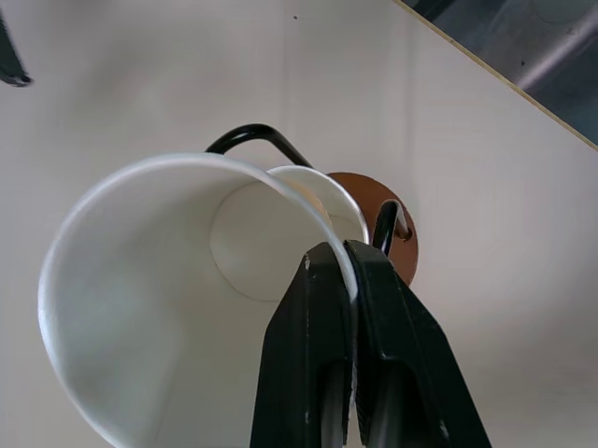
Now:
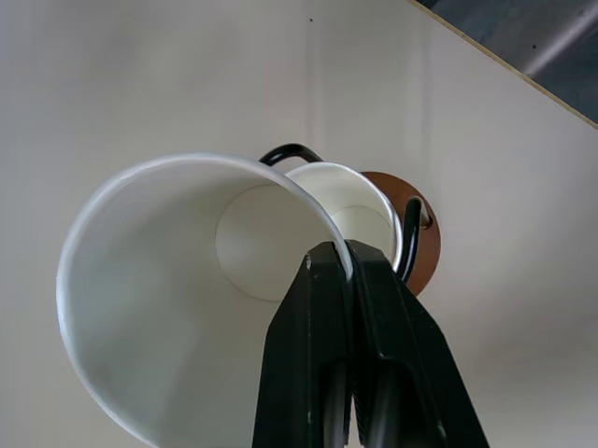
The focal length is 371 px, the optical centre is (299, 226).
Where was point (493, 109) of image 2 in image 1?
[478, 116]
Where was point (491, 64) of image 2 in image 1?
[478, 70]
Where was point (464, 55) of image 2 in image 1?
[451, 60]
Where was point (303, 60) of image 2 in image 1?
[286, 57]
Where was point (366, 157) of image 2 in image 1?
[345, 158]
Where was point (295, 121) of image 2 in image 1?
[275, 119]
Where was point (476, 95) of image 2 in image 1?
[461, 101]
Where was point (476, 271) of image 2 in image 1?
[454, 283]
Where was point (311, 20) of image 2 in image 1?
[295, 18]
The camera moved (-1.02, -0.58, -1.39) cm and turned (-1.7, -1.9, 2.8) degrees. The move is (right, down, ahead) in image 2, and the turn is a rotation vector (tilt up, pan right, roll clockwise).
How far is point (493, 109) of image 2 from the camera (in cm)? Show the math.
Same point in image 1: (478, 116)
Lens distortion: small
With the camera's turn undone = (478, 116) rotated by (1.7, 1.9, -2.8) degrees = (489, 93)
Parallax in y = 93 - 109 = -16 px
Pixels from centre = 93 - 226 = -133 px
Depth = (focal length * move down - pixels from centre * move ahead) / parallax = (371 * (-0.58) - (-133) * (-1.39)) / (-16) = (-215.18 - 184.87) / (-16) = -400.05 / (-16) = 25.0 cm
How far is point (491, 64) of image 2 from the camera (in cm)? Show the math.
Same point in image 1: (478, 70)
Lens distortion: small
With the camera's turn undone = (478, 70) rotated by (1.7, 1.9, -2.8) degrees = (488, 45)
Parallax in y = 45 - 64 = -19 px
Pixels from centre = 45 - 226 = -181 px
Depth = (focal length * move down - pixels from centre * move ahead) / parallax = (371 * (-0.58) - (-181) * (-1.39)) / (-19) = (-215.18 - 251.59) / (-19) = -466.77 / (-19) = 24.6 cm
